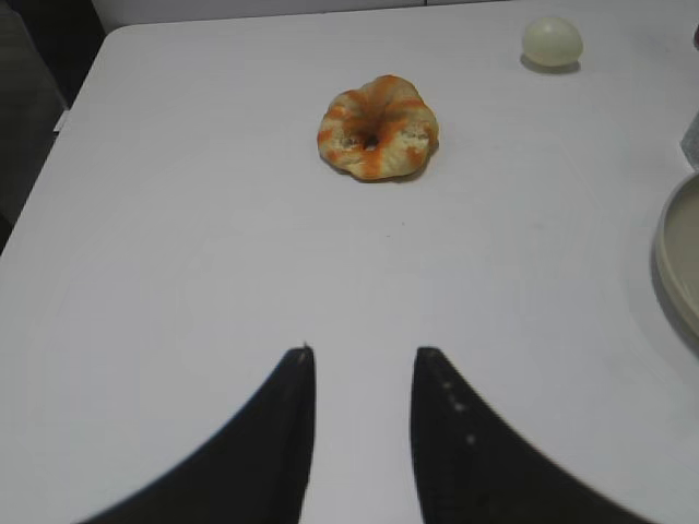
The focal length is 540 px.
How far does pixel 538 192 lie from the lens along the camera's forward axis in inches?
17.36

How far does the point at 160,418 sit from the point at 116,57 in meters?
0.43

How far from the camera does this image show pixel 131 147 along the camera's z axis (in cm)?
49.1

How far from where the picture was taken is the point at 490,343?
0.35 meters

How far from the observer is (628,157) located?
46.3 cm

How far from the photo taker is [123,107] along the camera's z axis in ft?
1.74

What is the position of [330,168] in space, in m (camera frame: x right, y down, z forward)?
(-0.017, -0.066, 0.467)

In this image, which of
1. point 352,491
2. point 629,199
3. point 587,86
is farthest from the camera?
point 587,86

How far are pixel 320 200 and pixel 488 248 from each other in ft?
0.46

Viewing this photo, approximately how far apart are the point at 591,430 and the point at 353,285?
17.5 centimetres

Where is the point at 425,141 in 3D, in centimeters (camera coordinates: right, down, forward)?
(6.2, -8.4, 43.6)

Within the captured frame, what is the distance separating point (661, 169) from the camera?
0.45 metres

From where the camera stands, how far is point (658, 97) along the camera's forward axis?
1.688 ft

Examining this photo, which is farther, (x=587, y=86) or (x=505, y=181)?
(x=587, y=86)

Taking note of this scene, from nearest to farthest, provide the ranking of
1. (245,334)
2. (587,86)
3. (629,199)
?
1. (245,334)
2. (629,199)
3. (587,86)

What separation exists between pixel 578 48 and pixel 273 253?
1.183 feet

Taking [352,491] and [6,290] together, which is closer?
[352,491]

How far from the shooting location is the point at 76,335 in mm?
369

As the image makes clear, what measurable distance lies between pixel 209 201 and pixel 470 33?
35.3cm

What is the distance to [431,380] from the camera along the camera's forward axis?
0.10m

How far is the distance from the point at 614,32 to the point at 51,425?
63.4 centimetres

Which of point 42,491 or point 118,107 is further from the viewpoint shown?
point 118,107

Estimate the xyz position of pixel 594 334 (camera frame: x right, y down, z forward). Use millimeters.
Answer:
(162, 60, 358)
